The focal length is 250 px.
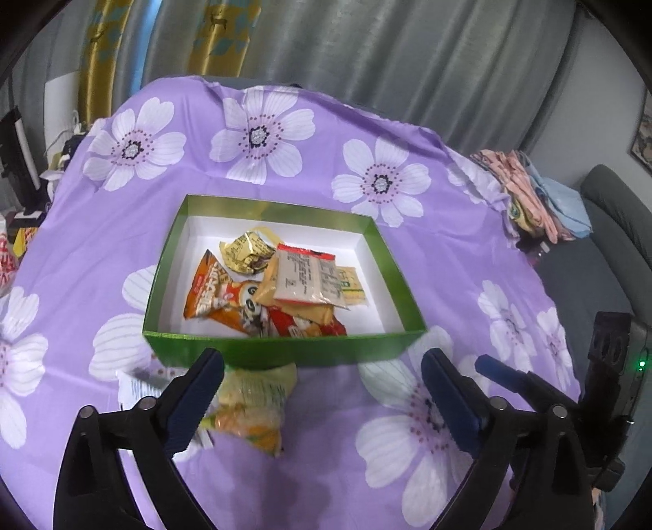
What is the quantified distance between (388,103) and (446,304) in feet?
2.845

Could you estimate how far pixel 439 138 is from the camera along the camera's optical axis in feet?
1.603

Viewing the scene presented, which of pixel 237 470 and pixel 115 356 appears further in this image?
pixel 115 356

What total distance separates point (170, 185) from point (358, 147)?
40.3 cm

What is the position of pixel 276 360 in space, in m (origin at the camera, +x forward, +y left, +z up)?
(0.220, 0.043, -0.075)

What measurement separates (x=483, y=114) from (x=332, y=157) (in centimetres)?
98.4

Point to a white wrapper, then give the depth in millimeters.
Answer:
(135, 389), 142 millimeters

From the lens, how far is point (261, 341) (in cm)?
18.6

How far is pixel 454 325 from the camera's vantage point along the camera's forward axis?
367mm

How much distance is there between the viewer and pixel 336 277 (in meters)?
0.267

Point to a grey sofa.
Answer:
(611, 228)

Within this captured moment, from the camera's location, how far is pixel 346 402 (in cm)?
23.9

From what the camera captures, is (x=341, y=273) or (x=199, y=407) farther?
(x=341, y=273)

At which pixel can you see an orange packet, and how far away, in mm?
[210, 295], 223 mm

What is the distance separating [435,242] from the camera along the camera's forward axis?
0.519 m

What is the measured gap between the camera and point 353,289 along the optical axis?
330 mm

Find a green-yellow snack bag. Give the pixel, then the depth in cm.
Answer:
[253, 403], 17.8 cm

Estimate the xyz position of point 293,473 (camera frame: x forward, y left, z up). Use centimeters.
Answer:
(17.3, 2.7, -17.4)

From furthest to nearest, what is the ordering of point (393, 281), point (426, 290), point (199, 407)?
point (426, 290) → point (393, 281) → point (199, 407)

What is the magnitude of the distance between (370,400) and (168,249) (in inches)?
10.52

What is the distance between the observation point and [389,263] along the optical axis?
321mm

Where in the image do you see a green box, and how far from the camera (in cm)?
(281,356), 21.4 cm
